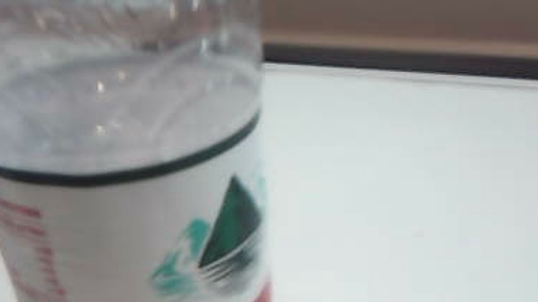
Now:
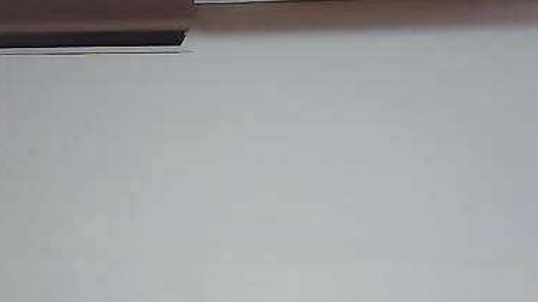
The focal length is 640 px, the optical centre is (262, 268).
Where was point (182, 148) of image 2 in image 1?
out of view
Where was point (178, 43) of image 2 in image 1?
out of view
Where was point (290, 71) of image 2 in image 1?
out of view
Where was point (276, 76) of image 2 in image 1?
out of view
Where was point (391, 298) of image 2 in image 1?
out of view
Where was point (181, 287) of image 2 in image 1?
out of view
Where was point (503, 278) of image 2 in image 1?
out of view
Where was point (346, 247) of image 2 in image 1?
out of view
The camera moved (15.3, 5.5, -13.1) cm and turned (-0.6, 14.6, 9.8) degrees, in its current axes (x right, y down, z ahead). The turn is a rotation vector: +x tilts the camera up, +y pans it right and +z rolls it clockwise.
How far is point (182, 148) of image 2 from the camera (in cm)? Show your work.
In image 1: out of view, so can't triangulate
Estimated depth ≈ 44.9 cm
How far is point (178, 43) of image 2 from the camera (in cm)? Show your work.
In image 1: out of view, so can't triangulate
Estimated depth ≈ 62.5 cm
